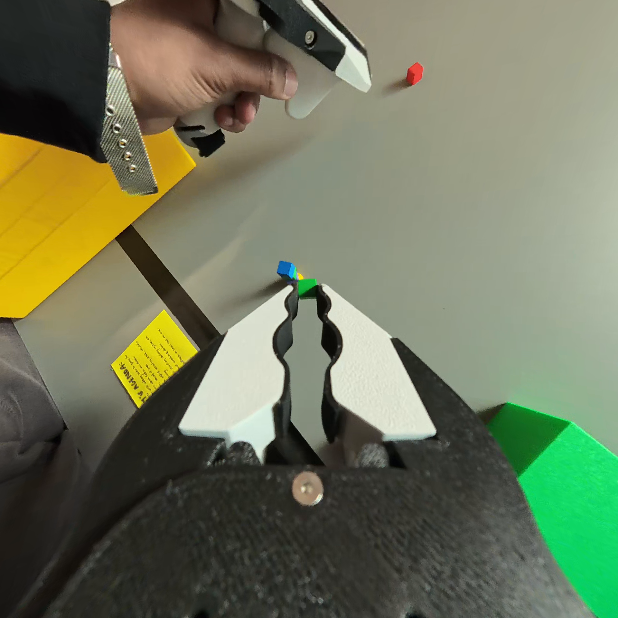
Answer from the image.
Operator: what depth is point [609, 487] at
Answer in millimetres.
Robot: The depth is 119 millimetres.
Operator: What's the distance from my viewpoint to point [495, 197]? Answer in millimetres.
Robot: Depth: 212 millimetres.
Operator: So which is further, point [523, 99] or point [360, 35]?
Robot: Point [360, 35] is more distant.
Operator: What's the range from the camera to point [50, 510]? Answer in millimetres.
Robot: Roughly 208 millimetres.
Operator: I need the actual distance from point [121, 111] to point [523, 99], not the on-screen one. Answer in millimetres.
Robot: Around 305 millimetres, point to point.
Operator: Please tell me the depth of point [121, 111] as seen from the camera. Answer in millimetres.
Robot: Close to 140 millimetres.
